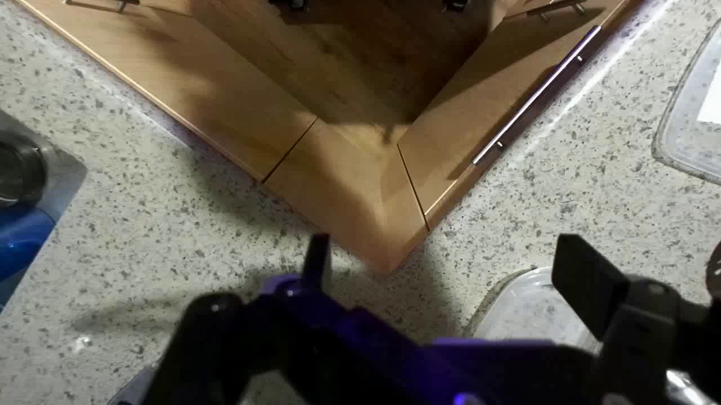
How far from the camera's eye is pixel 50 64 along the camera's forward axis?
0.398 m

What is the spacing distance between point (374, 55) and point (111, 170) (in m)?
0.914

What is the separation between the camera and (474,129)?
0.665 metres

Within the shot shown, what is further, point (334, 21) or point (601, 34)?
point (334, 21)

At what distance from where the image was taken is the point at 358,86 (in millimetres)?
1224

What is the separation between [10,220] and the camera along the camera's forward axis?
55.9 cm

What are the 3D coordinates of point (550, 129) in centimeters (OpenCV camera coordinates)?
(19.0, -7.6, 42.1)

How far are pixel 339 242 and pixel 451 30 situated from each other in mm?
914

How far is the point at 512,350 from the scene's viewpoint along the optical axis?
94 mm

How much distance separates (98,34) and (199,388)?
62.3cm

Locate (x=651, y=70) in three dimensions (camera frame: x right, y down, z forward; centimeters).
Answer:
(27.9, -12.9, 40.1)

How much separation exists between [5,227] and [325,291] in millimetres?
614

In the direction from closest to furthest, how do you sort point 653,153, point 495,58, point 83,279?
point 653,153
point 83,279
point 495,58

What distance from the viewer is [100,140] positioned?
16.61 inches

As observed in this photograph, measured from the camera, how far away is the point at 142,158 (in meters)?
0.428

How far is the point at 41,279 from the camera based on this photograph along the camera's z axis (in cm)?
47.2

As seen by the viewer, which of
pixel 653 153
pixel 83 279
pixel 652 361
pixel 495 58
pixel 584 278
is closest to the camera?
pixel 652 361

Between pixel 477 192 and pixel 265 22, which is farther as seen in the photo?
pixel 265 22

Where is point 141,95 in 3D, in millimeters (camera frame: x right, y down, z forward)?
(-227, -111, 423)

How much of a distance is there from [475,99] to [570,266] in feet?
2.283

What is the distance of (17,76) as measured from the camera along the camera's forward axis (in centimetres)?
40.2

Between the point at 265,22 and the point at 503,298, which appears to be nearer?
the point at 503,298

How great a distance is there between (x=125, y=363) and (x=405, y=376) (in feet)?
1.807
